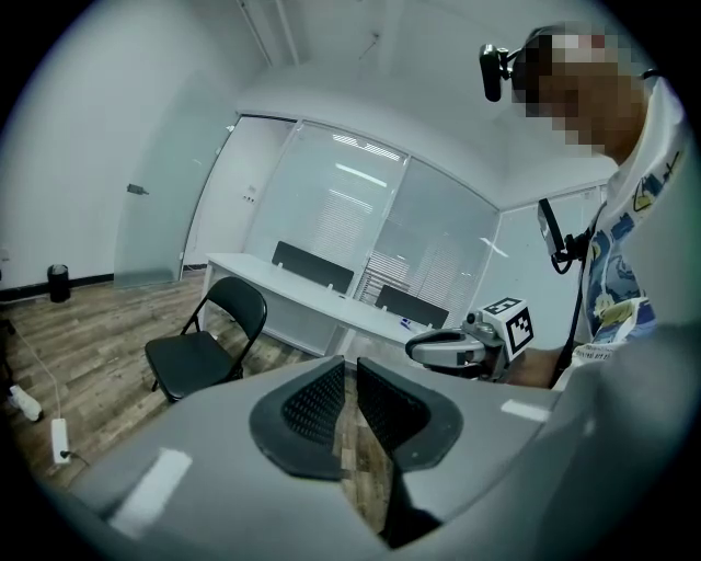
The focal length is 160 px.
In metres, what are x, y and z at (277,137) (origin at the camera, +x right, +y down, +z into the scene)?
(-1.401, -2.776, 2.521)

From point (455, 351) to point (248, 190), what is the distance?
3.610 m

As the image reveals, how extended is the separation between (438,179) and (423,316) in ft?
4.749

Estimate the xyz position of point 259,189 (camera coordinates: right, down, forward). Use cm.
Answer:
(-183.0, -182.2, 289.1)

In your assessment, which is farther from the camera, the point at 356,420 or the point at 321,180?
the point at 321,180

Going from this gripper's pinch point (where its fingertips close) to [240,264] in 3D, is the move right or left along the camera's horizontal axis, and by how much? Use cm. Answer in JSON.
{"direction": "left", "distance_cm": 82.3}

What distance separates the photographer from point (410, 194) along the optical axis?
4.876ft

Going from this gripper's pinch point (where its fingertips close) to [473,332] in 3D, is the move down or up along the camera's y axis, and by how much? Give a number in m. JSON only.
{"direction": "down", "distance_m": 0.035}

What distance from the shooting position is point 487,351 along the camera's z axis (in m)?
0.185

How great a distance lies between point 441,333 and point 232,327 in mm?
1890

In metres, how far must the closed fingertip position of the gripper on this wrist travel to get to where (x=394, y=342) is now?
1.007

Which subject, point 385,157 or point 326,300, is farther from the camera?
point 385,157

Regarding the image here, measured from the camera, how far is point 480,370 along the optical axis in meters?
0.196

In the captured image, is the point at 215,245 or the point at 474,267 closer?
the point at 474,267

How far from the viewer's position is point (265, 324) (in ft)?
5.471

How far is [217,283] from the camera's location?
78.4cm

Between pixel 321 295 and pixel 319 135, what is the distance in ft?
5.459

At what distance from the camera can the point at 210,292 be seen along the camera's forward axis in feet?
2.516

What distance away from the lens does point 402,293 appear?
1573mm

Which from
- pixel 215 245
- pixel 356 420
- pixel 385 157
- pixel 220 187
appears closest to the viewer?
pixel 356 420

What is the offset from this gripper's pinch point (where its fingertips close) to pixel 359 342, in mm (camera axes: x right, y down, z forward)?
(106, 621, 1558)

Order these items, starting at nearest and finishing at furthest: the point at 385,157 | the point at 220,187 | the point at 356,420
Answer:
1. the point at 356,420
2. the point at 385,157
3. the point at 220,187

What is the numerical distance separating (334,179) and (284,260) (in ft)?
3.067

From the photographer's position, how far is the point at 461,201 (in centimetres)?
148.1

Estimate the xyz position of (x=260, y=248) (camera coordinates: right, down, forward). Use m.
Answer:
(-0.897, -0.305, 1.543)

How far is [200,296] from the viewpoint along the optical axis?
1.636m

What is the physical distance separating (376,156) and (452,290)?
1612mm
